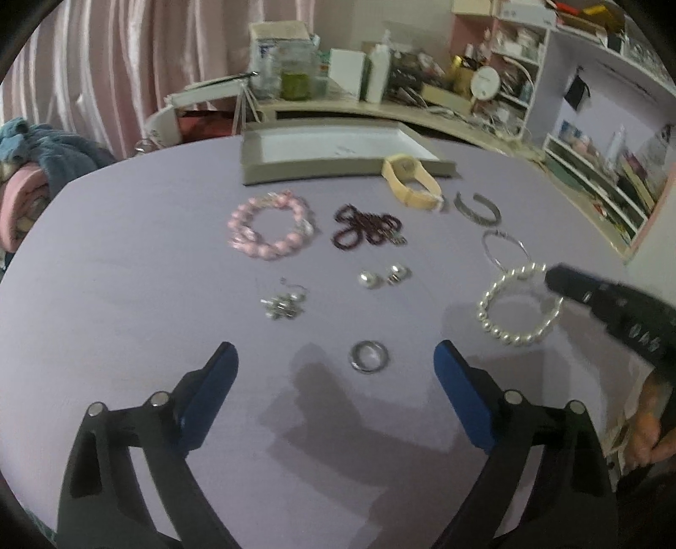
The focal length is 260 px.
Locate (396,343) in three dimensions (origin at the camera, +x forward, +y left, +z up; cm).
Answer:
(16.5, -4.0, -4.5)

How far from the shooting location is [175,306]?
16.6 cm

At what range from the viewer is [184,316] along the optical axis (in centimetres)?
16.1

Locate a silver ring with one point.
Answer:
(369, 357)

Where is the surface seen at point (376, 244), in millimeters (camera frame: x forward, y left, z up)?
(226, -35, 28)

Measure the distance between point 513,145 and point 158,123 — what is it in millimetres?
1118

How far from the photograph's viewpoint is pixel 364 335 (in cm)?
16.8

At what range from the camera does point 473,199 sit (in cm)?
31.4

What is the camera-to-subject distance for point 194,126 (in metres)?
0.598

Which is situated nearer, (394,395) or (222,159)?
(394,395)

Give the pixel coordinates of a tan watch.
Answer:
(412, 186)

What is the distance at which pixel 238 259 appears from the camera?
7.92 inches

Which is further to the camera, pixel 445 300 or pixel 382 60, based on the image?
pixel 382 60

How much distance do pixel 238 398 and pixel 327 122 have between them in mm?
448

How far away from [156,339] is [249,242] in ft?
0.370

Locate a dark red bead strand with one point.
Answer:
(367, 225)

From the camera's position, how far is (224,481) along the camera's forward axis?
0.097 metres

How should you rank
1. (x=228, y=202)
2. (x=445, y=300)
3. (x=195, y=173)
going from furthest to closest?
1. (x=195, y=173)
2. (x=228, y=202)
3. (x=445, y=300)

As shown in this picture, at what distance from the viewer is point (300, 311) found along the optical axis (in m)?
0.176

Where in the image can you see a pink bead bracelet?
(270,230)

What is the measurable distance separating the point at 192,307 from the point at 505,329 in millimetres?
245
